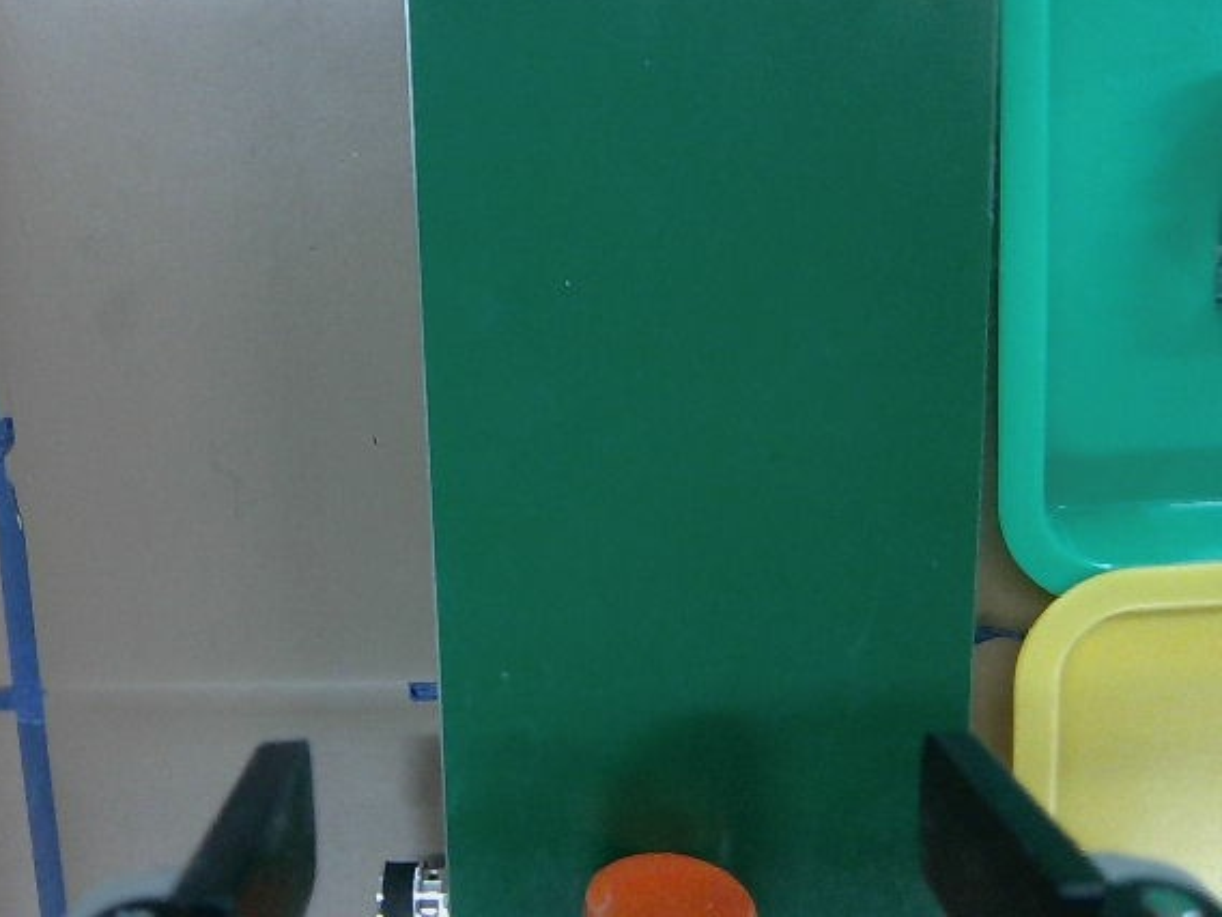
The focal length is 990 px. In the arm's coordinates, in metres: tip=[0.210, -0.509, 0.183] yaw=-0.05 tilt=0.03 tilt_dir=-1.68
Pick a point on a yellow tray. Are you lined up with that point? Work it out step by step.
Yellow tray: pixel (1119, 670)
Going straight down, the gripper lands at: (584, 567)
Offset right in the image: about 0.189 m
Offset up in the image: about -0.060 m
Image right, in the arm's axes = (cos(yaw), sin(yaw)) = (cos(-0.05), sin(-0.05)) = (0.999, -0.050)
Image up, in the arm's axes = (-sin(yaw), cos(yaw)) = (0.050, 0.999)
Move = offset right * image right + offset up * image up = 0.189 * (0.999, -0.050) + (-0.060) * (0.050, 0.999) = (0.186, -0.069) m
New position = tip + move = (0.210, -0.509) + (0.186, -0.069) = (0.396, -0.578) m
Length of the move = sqrt(0.186^2 + (-0.069)^2) = 0.198 m
Lined up (within 0.02 m)? 0.198 >= 0.02, so no
